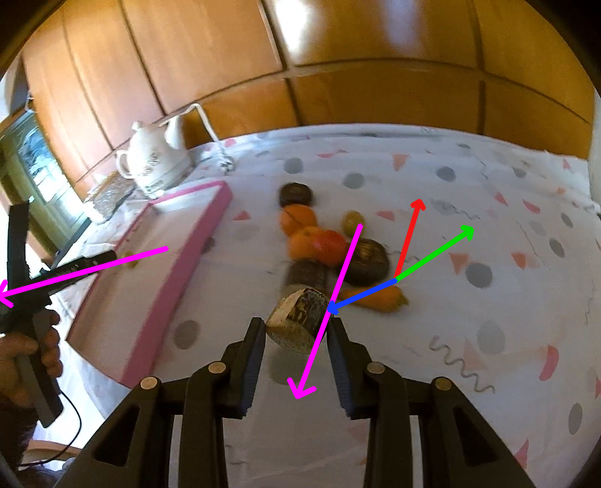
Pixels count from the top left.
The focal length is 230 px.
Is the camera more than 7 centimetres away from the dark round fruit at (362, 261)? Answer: yes
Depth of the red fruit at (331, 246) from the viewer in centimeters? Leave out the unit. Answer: 17.8
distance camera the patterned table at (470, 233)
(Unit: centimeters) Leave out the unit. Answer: 19.7
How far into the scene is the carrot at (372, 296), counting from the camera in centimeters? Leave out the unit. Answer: 16.9
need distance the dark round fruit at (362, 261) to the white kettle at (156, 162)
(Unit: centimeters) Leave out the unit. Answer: 48.1
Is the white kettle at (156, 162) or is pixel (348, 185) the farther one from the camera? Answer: white kettle at (156, 162)
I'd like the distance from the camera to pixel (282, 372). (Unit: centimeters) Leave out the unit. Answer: 15.6
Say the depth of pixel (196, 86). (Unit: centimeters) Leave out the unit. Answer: 39.9
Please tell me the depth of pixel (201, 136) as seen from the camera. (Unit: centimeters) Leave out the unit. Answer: 51.7
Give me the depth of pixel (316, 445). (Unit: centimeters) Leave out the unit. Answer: 11.5
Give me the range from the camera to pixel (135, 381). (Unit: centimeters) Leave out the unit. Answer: 15.4
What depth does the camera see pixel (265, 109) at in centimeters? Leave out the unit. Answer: 42.5
